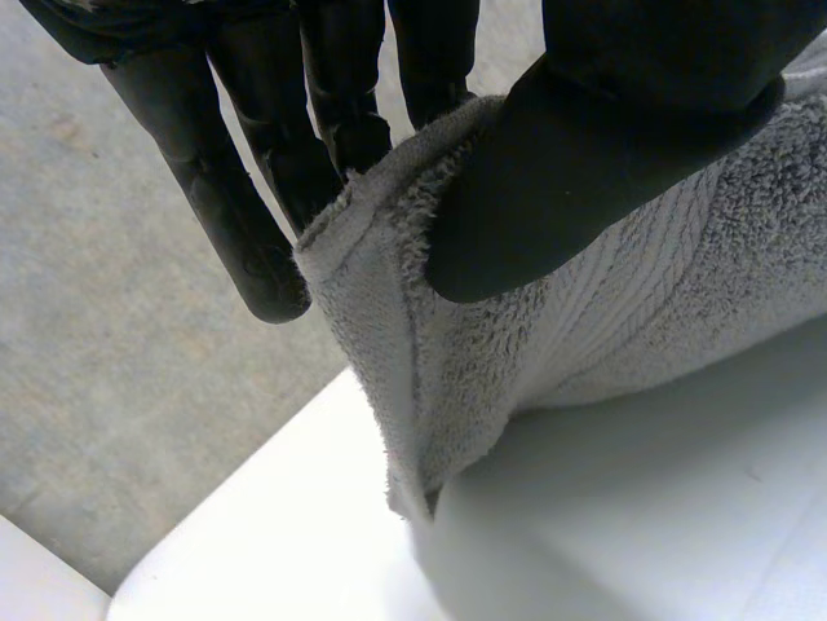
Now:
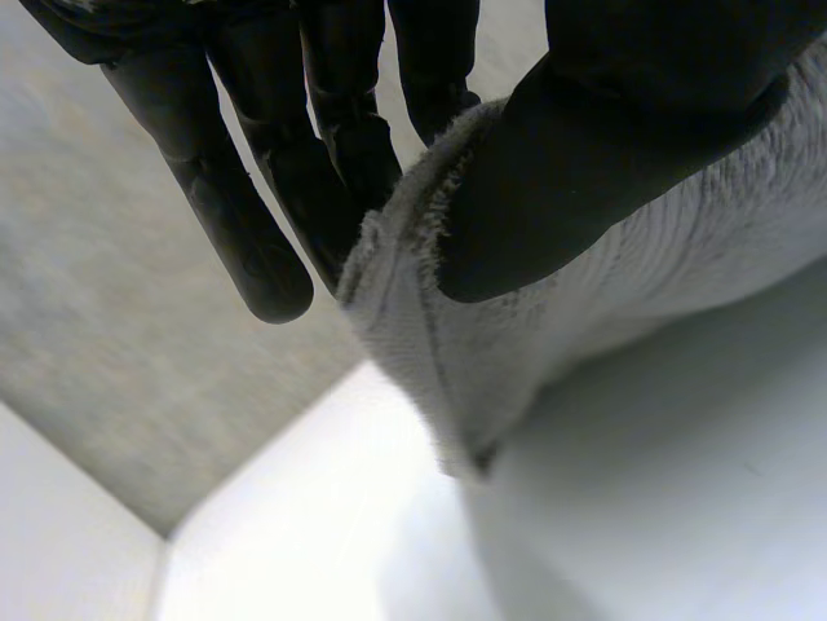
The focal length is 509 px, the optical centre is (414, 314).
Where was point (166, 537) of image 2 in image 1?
[110, 594]
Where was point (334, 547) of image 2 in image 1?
[288, 593]
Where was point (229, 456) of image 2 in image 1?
[181, 494]
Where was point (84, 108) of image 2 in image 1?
[8, 119]
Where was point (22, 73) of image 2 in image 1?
out of view
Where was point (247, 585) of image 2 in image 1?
out of view
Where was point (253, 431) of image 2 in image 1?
[208, 465]
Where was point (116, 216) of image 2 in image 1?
[47, 236]
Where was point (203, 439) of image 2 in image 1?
[151, 477]
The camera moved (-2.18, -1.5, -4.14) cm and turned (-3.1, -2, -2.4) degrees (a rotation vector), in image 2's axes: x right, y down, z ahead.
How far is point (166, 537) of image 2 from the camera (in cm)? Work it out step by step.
Match in image 1: (110, 594)
Lens distortion: small
Corrected for the turn = (110, 594) rotated by (3.1, 2, 2.4) degrees = (131, 542)
Parallax in x = 131 - 166 = -35 px
Pixels from centre = 131 - 414 = -283 px
Depth = (focal length · move right - pixels from centre · move ahead) / parallax = (509 · (-2.18) - (-283) · (-4.14)) / (-35) = (-1109.62 - 1171.62) / (-35) = -2281.24 / (-35) = 65.2 cm
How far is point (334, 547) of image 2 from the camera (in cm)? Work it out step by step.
Match in image 1: (288, 593)
Lens distortion: small
Corrected for the turn = (288, 593) rotated by (3.1, 2, 2.4) degrees = (299, 551)
Parallax in x = 299 - 334 = -35 px
Pixels from centre = 299 - 414 = -115 px
Depth = (focal length · move right - pixels from centre · move ahead) / parallax = (509 · (-2.18) - (-115) · (-4.14)) / (-35) = (-1109.62 - 476.1) / (-35) = -1585.72 / (-35) = 45.3 cm
